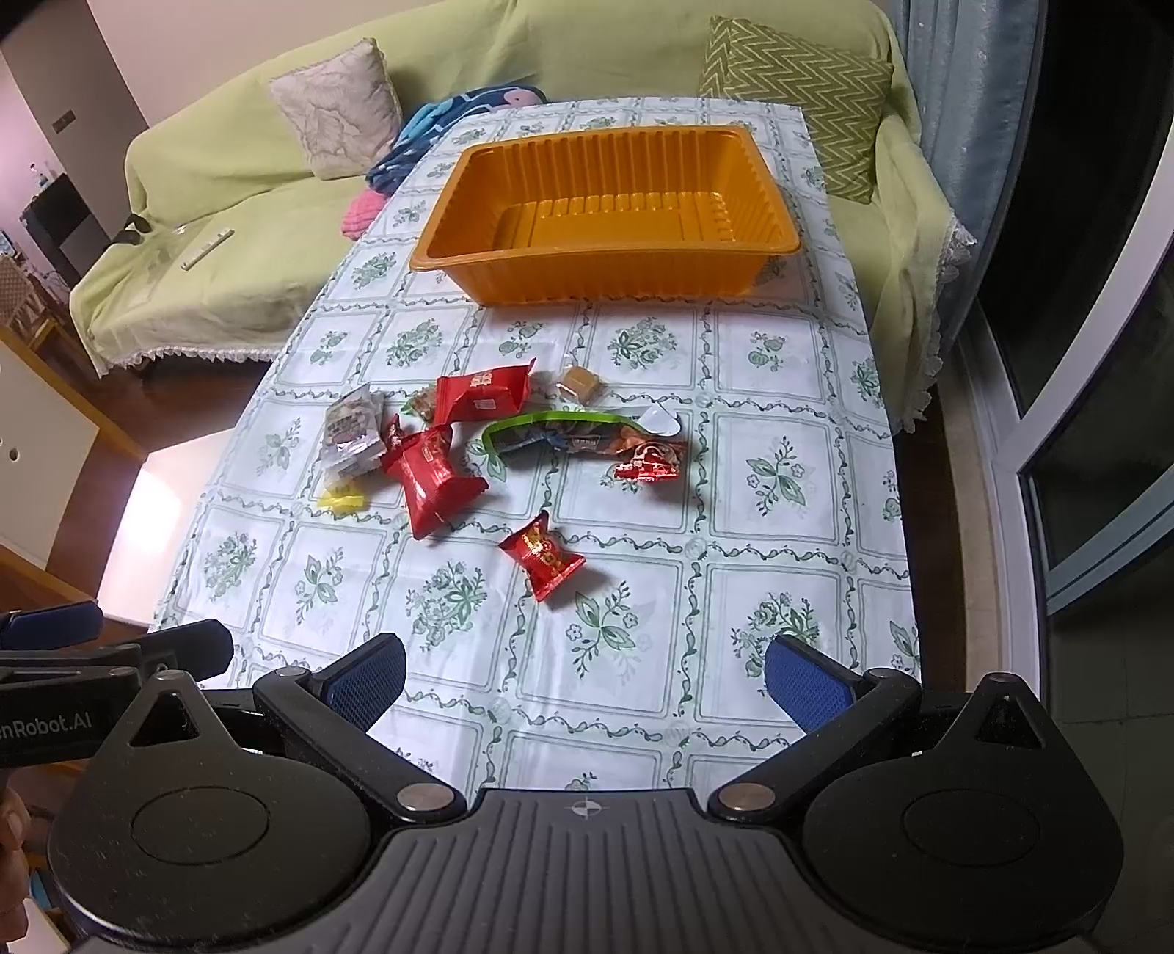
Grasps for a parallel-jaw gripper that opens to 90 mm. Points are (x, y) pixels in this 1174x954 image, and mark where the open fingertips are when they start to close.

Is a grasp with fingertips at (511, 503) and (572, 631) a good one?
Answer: Yes

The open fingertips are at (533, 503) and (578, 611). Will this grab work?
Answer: Yes

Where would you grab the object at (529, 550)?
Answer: [[506, 580], [583, 536]]

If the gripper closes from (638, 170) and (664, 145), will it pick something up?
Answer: Yes

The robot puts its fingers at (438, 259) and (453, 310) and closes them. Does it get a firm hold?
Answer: No

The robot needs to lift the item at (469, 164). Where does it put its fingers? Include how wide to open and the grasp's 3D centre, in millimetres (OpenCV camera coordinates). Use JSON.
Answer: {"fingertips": [[718, 197], [791, 200]], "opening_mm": 65, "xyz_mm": [142, -261, 395]}

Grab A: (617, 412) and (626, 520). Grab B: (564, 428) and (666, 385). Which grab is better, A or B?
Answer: A

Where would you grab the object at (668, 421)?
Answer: [[594, 494], [707, 451]]

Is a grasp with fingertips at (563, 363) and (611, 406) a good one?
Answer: Yes

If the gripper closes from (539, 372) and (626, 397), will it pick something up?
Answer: No

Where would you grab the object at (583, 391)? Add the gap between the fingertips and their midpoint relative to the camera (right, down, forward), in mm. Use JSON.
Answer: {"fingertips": [[556, 374], [605, 402]], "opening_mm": 43, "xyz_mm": [-4, -78, 352]}

